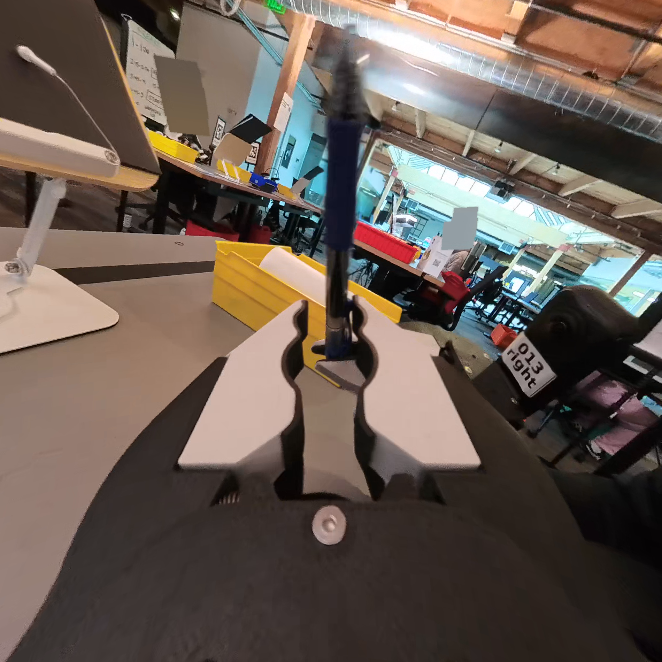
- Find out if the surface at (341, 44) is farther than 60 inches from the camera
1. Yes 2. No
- 1
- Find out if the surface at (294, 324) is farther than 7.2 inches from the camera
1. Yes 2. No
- 2
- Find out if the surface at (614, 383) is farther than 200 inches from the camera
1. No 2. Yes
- 1
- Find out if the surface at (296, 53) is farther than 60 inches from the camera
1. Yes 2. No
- 1
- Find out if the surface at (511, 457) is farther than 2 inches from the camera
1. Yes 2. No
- 1
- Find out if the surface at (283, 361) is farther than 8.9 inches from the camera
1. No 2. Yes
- 1
